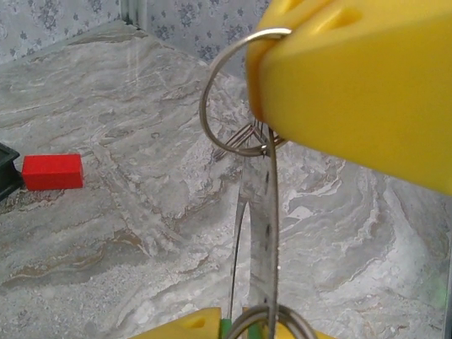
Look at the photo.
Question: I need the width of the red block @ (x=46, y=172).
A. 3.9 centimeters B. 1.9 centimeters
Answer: A

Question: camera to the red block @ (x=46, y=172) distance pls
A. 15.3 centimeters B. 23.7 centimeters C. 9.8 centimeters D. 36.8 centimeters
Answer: D

